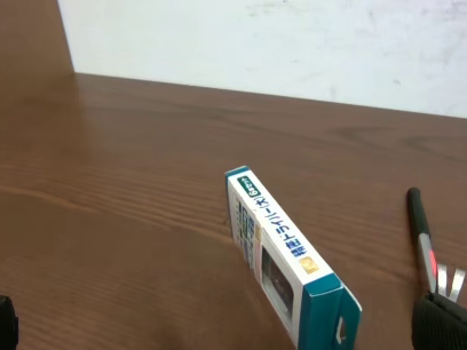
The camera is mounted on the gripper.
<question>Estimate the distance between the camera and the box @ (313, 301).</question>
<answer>20.6 centimetres</answer>
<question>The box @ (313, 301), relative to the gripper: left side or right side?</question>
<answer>right</answer>
